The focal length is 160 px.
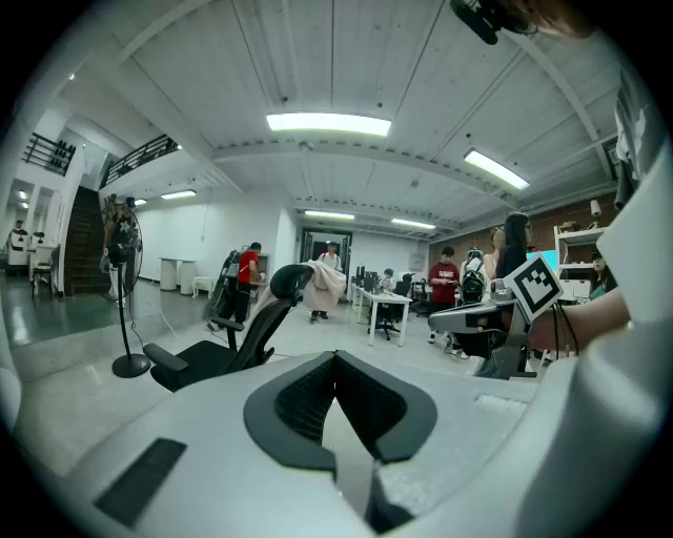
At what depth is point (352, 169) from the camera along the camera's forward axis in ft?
8.356

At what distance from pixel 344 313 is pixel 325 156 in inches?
141.11

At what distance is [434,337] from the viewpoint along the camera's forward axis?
2537 millimetres

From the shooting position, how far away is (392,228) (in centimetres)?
452.7

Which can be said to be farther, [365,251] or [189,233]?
[365,251]

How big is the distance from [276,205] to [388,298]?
2.934 meters

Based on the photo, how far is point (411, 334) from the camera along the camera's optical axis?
2875mm

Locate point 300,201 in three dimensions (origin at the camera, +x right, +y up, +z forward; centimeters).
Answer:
(-92.4, 181.7, 395.0)

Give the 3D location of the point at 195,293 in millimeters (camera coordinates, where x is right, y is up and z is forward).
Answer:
(-2967, -512, 2697)

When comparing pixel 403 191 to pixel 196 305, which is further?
pixel 403 191

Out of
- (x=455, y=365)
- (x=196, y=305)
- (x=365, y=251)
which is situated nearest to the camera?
(x=455, y=365)

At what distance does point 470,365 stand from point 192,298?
504.1cm

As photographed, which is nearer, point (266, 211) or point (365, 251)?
point (266, 211)

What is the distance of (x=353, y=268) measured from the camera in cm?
468.6

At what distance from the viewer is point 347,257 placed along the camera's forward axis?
15.892 feet

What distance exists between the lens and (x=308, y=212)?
3785 millimetres

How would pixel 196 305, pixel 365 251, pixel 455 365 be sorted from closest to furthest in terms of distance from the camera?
pixel 455 365 < pixel 196 305 < pixel 365 251

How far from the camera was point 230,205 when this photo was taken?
3121 millimetres

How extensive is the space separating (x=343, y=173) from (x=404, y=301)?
2.507 m

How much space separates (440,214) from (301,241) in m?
4.187

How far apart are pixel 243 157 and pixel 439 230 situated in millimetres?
5359

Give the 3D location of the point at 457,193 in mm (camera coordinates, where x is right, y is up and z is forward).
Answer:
(2547, 1577, 2619)

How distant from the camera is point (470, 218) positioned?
3.531 meters
